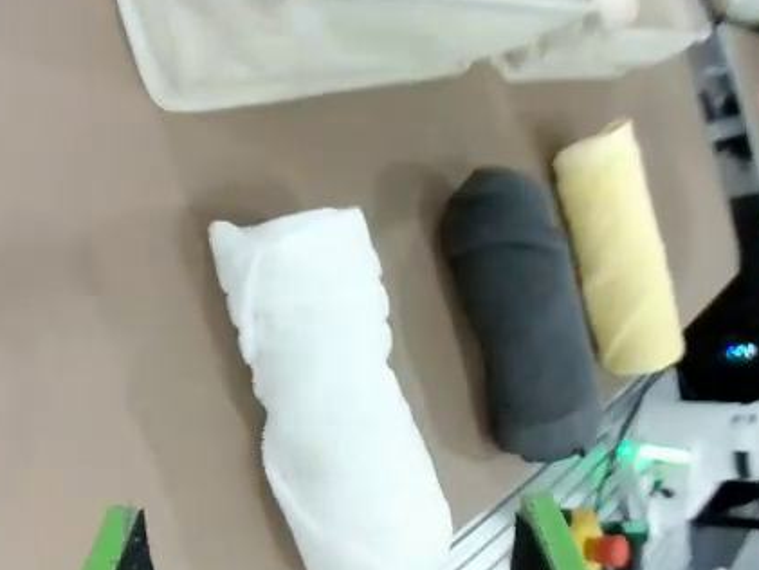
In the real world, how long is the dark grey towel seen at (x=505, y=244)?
Approx. 20.7cm.

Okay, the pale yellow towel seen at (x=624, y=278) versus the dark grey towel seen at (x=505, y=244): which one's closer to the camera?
The dark grey towel.

